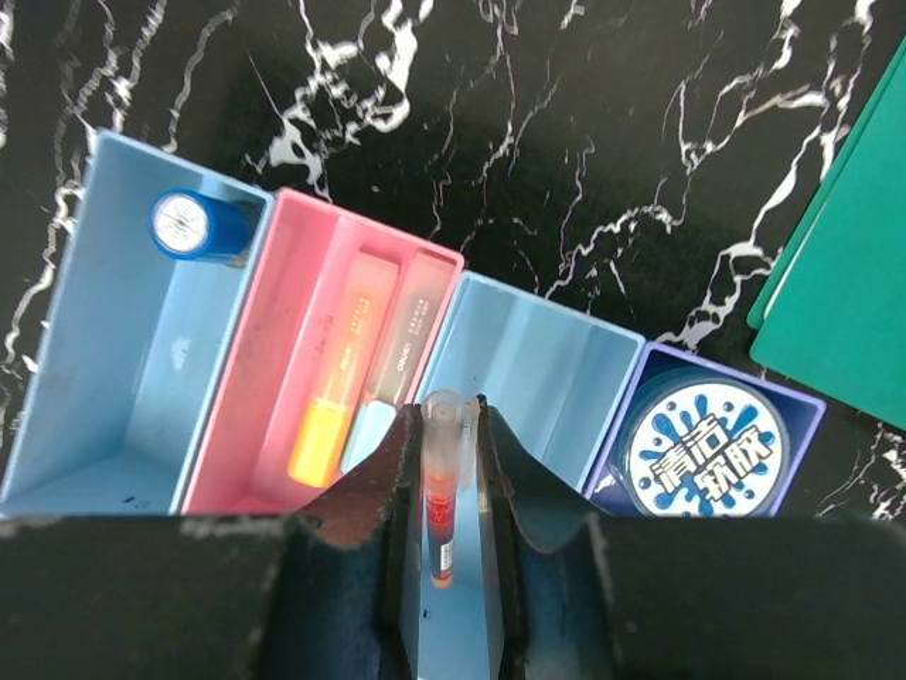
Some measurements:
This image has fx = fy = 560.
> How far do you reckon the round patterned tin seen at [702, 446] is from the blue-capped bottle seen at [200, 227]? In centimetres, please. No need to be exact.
21 centimetres
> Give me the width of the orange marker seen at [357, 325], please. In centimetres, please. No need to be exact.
2 centimetres
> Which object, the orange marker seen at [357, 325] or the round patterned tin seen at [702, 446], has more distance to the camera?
the orange marker
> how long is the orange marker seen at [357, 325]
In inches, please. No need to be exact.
5 inches
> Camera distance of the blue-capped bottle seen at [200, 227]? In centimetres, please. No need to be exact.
21 centimetres
